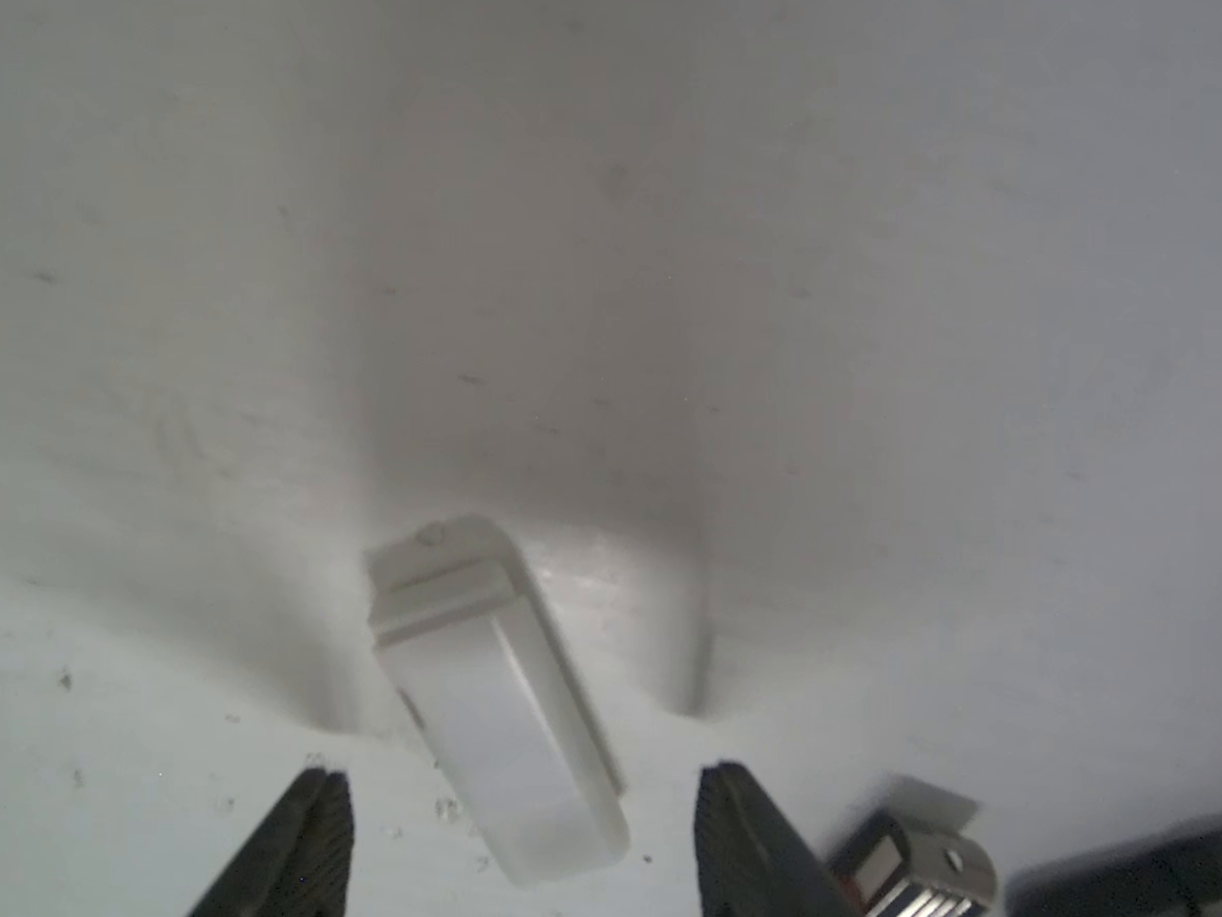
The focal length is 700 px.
- Could you tell me whether the white flash drive would fit into a gap 5 centimeters wide?
- Yes
